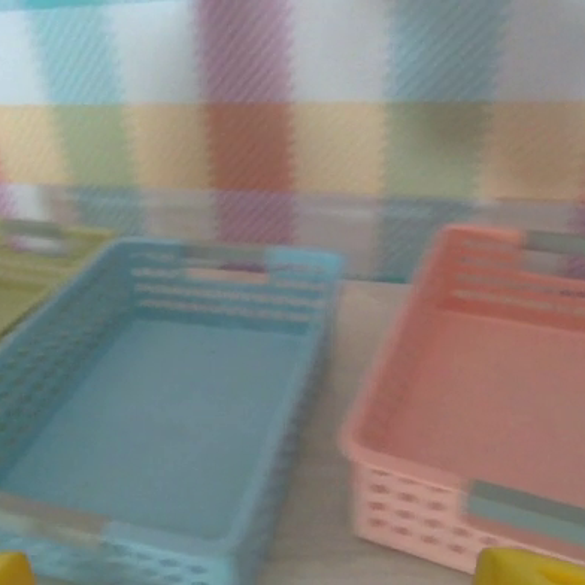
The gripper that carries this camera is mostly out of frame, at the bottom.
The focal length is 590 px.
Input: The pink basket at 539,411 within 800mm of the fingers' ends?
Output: Yes
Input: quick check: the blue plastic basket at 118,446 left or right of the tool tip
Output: Left
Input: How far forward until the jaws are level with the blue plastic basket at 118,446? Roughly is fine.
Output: 286mm
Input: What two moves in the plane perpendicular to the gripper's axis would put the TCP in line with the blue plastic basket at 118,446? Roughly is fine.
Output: Left: 93mm, down: 172mm
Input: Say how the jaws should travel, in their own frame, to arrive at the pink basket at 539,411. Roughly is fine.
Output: Right: 211mm, down: 146mm, forward: 293mm
